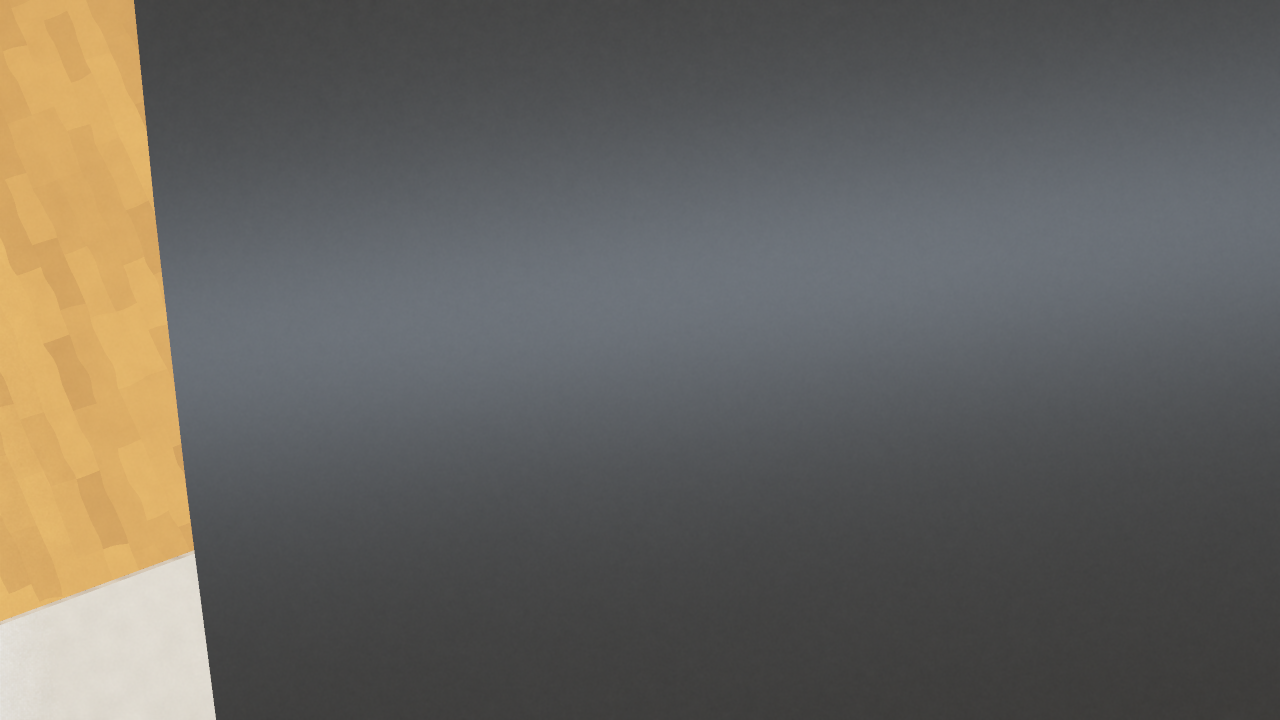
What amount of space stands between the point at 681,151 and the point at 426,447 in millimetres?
33

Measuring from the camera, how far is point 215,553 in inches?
14.97

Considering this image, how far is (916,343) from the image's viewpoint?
1.256 ft

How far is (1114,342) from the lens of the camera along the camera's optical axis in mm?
384

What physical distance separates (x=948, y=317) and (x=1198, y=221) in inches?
0.91

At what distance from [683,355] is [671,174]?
1.5cm

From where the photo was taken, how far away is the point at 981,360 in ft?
1.256

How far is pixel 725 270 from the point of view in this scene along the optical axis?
0.382m

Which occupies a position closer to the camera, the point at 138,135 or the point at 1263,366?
the point at 1263,366

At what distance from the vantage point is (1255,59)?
0.387 m

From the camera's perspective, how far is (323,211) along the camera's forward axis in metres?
0.380

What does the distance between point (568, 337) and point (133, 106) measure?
5.920 ft

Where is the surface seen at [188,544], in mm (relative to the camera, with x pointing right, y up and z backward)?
(-205, -84, -2047)

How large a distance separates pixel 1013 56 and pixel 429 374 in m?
0.057

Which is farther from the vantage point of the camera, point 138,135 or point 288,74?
point 138,135

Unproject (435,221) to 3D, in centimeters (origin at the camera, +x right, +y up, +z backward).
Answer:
(-1.7, 1.2, -38.1)

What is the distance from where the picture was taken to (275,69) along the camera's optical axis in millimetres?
386

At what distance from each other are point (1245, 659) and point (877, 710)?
3.3 cm

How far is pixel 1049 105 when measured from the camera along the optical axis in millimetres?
385

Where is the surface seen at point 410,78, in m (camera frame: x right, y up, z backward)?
(-0.020, 0.024, -0.386)
